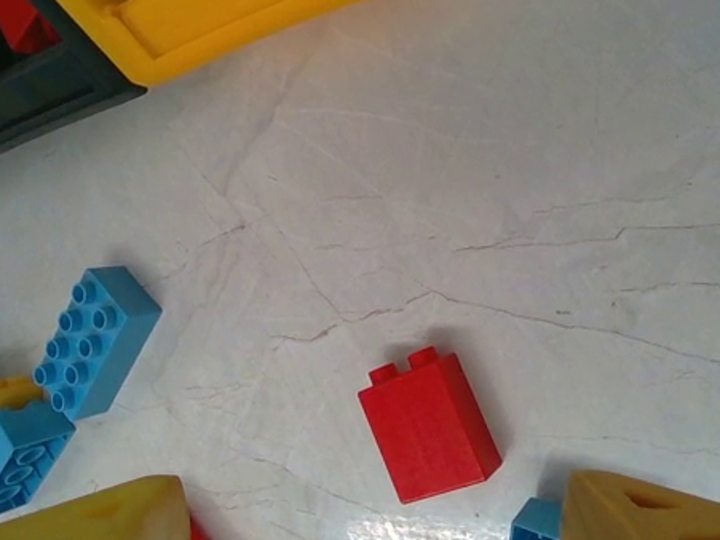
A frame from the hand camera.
<question>How wide do my fingers need to spread to hold the red lego at pixel (428, 422)? Answer in millimeters.</question>
<answer>Looks like 35 mm.</answer>
<question>i need the depth for the desk at pixel (625, 176)
Answer in millimeters.</question>
<answer>175 mm, roughly.</answer>
<question>How far away does the red lego at pixel (428, 422) sit from the point where this was shot? Answer in millimeters.</question>
<answer>That's 192 mm.</answer>
